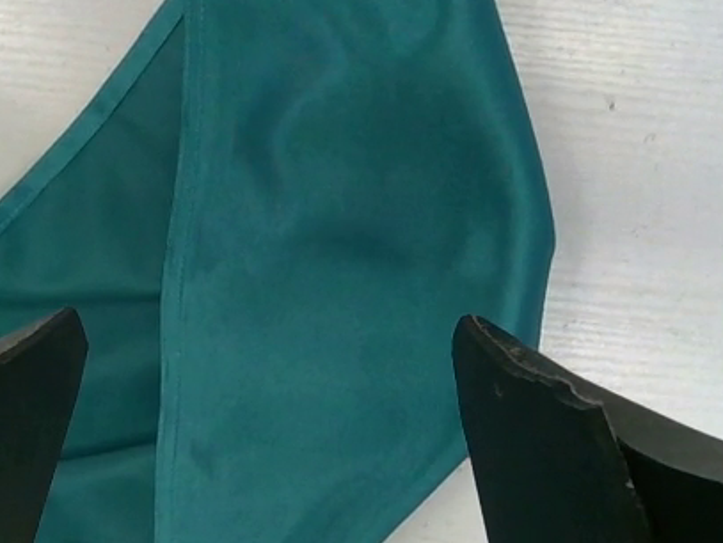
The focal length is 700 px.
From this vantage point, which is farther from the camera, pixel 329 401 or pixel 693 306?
pixel 329 401

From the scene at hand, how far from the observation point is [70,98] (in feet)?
0.808

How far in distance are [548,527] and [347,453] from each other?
0.174 meters

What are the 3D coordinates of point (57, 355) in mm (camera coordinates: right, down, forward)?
(-59, 16, 130)

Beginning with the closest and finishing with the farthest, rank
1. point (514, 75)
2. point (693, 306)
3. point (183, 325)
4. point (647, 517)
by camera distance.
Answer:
point (647, 517), point (514, 75), point (693, 306), point (183, 325)

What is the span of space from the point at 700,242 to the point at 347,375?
5.03 inches

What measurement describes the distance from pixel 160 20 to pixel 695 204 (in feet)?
0.622

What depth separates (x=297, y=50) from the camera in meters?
0.232

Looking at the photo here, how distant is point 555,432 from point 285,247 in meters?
0.165

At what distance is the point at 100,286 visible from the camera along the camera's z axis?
0.857ft

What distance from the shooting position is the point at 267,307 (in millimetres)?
257

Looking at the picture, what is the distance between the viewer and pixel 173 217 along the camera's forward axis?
0.252 m

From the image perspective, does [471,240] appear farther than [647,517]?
Yes

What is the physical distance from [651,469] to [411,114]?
0.176 meters

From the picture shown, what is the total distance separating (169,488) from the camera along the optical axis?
27.9 cm

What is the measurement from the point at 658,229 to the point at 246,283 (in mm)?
142

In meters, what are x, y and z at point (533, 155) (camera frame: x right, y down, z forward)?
(0.055, -0.038, 0.230)

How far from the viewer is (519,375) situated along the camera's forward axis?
11.2 cm

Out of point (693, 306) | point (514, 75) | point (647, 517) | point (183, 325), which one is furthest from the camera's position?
point (183, 325)

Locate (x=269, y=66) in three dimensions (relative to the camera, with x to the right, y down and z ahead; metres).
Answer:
(-0.032, -0.070, 0.234)

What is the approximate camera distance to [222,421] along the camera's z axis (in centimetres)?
27.0

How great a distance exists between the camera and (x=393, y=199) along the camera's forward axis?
0.795 feet

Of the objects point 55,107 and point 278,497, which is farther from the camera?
point 278,497
